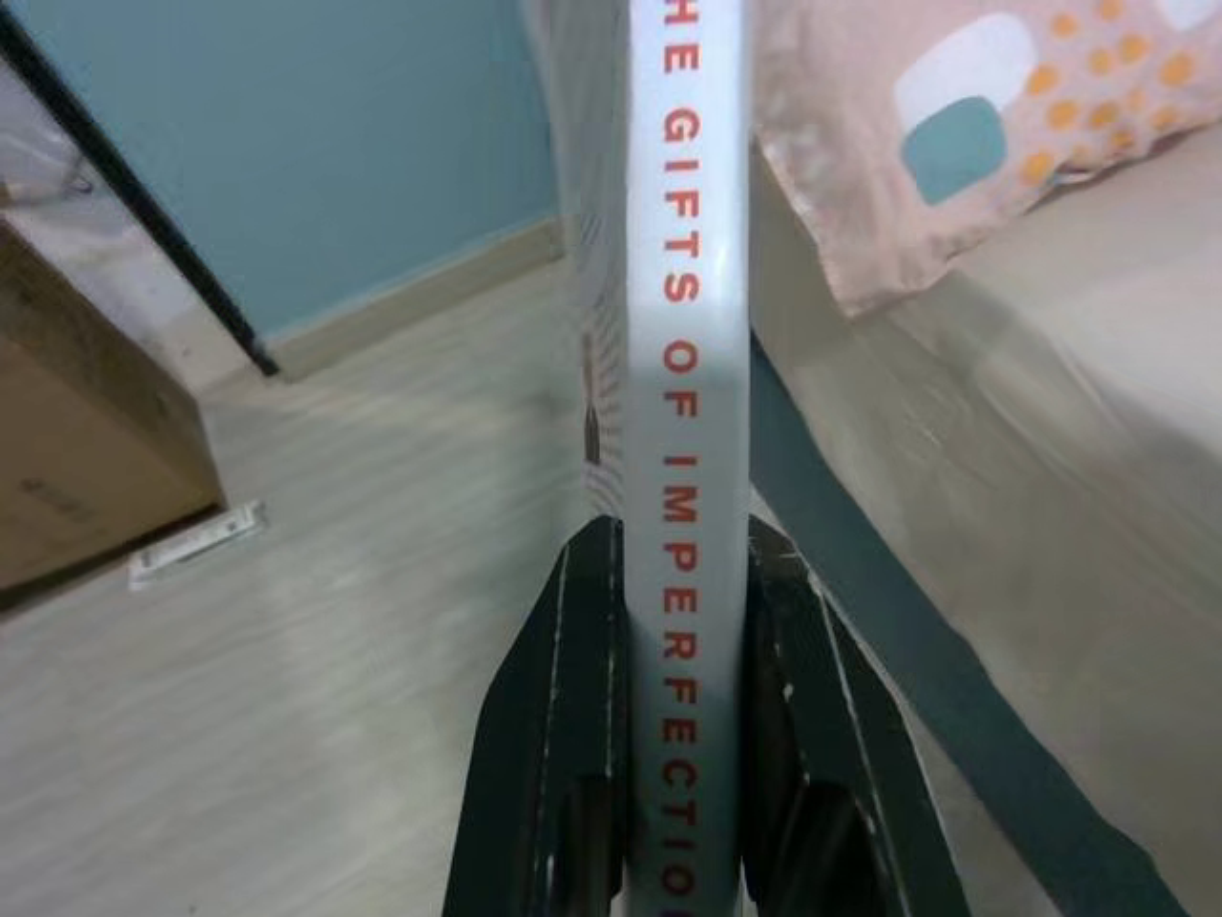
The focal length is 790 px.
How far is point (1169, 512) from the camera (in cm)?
35.4
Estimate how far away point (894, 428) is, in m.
0.516
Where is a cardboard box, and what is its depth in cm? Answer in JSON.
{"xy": [104, 444], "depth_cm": 76.8}
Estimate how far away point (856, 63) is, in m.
0.400
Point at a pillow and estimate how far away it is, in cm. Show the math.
Pixel: (919, 123)
Edges: (768, 157), (1138, 157)
Size in the image = 1138 − 768 = 370 px
Physical size ≈ 19.5 cm
Depth = focal length × physical size ÷ size in the image = 790 × 19.5 ÷ 370 = 41.6 cm
